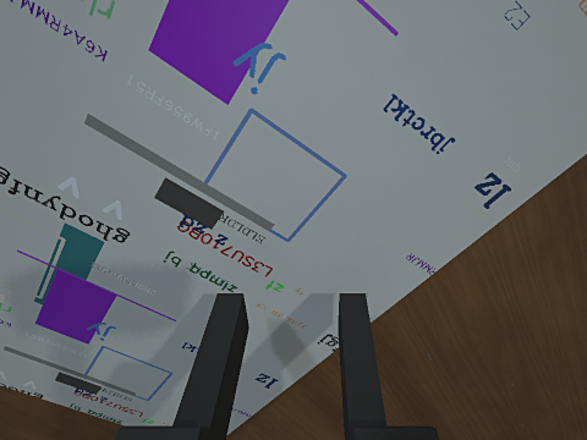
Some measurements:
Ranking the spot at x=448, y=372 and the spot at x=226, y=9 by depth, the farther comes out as the spot at x=448, y=372.
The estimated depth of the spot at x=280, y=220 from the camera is 5.0 inches.
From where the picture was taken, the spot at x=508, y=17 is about 3.3 inches away.
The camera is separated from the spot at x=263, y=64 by 3.8 inches.
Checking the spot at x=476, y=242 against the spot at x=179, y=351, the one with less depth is the spot at x=476, y=242.
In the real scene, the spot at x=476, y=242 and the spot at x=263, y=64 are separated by 3.9 inches, point to point.
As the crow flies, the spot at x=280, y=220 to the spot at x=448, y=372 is 4.8 inches.
